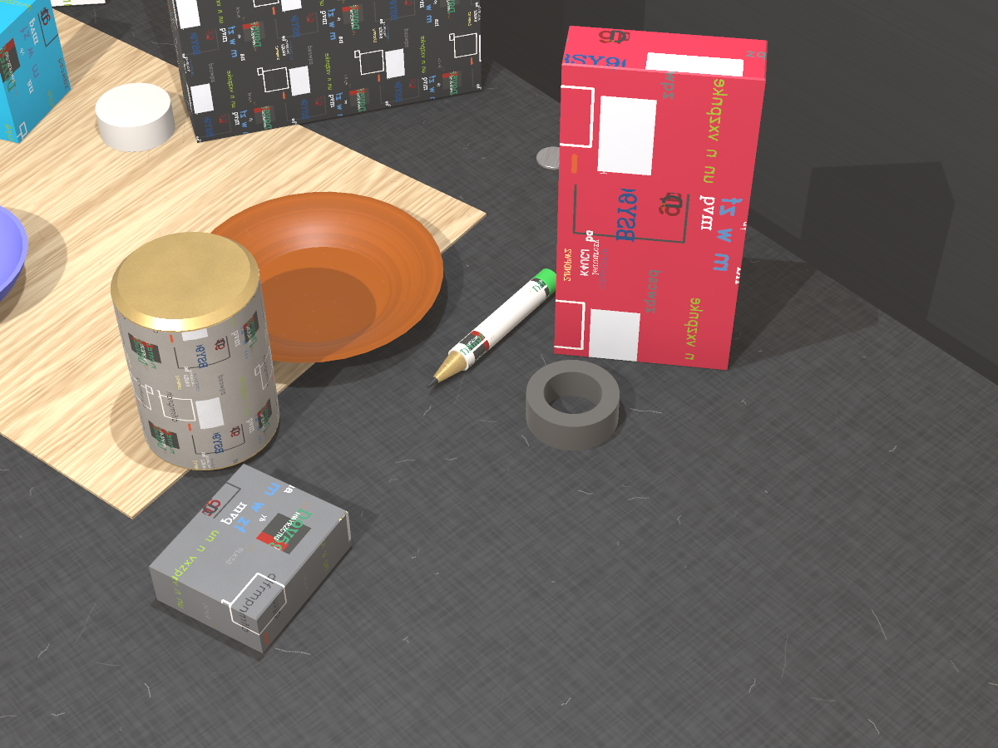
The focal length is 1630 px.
Input: What's the camera's distance to the can located at x=197, y=349? [m] Roughly is fine.
Output: 0.80 m
Input: What's the camera's distance to the box located at x=251, y=557? [m] Roughly is fine.
Output: 0.79 m
Input: What's the camera's distance to the surface at x=416, y=165? [m] Roughly is fine.
Output: 1.06 m
Input: What's the camera's distance to the plate located at x=337, y=272? [m] Roughly is fine.
Output: 0.97 m
Input: What's the camera's distance to the surface at x=530, y=287? [m] Roughly is fine.
Output: 0.95 m
Input: What's the camera's distance to the surface at x=732, y=212? [m] Roughly is fine.
Output: 0.84 m
Input: Estimate depth: the surface at x=240, y=597. [m] Roughly is fine.
Output: 0.78 m
Input: How far from the camera would you say the surface at x=86, y=271 is? [m] Roughly is fine.
Output: 0.98 m
